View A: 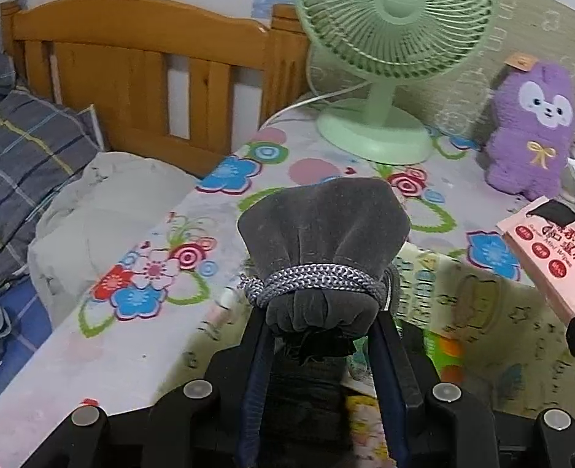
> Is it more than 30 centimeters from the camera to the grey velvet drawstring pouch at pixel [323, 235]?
no
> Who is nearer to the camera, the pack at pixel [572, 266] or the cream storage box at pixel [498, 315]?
pack
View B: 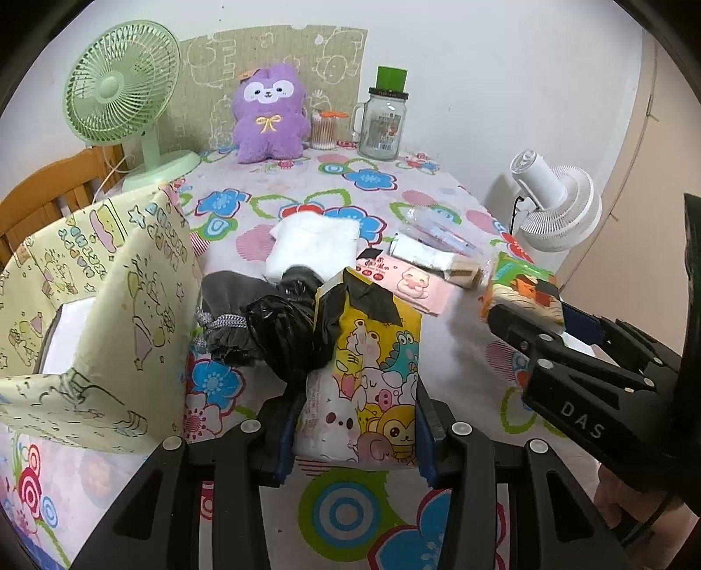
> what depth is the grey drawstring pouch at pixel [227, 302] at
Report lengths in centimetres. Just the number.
15.1
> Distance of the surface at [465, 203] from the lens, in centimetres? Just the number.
37.1
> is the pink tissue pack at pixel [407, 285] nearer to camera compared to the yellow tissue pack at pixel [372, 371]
no
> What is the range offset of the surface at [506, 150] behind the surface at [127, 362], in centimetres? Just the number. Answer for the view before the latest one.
20.7
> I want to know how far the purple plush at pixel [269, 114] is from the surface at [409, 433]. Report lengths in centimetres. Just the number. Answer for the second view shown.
48.4
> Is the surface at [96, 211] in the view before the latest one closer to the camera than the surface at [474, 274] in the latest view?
no
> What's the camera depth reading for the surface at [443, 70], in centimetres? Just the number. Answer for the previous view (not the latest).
37.0
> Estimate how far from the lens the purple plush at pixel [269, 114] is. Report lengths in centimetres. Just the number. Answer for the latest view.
35.6
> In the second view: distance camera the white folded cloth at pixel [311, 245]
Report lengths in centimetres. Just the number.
21.6
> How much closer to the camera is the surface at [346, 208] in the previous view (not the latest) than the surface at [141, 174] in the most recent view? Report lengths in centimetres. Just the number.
22.4
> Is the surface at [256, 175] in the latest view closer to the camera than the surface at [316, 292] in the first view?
no
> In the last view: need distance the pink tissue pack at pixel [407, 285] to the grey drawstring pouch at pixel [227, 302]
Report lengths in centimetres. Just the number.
13.9
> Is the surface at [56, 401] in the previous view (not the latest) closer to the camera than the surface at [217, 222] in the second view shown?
yes
